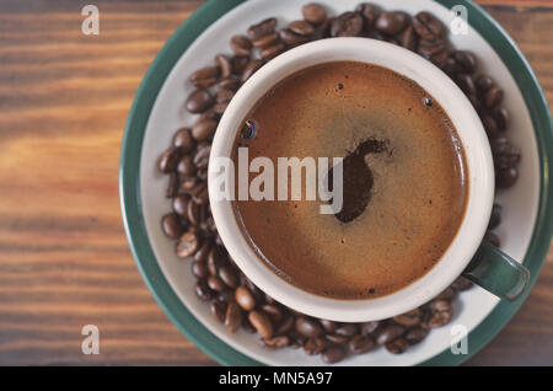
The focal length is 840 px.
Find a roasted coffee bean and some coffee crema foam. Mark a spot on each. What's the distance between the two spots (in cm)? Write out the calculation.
Roasted coffee bean: at (347, 25), depth ≈ 28.5 cm
Coffee crema foam: at (396, 175), depth ≈ 27.5 cm
Gap in the image plane ≈ 5.4 cm
Depth gap = 28.5 - 27.5 = 1.0 cm
Straight-line distance = √(gap in the image plane² + depth gap²) = √(5.4² + 1.0²) = 5.5 cm
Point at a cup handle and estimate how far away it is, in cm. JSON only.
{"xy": [497, 272], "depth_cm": 25.4}
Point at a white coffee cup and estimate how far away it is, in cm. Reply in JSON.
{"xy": [473, 203], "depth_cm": 26.5}
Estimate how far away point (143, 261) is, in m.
0.292
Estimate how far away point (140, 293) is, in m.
0.322
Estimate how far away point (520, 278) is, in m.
0.253
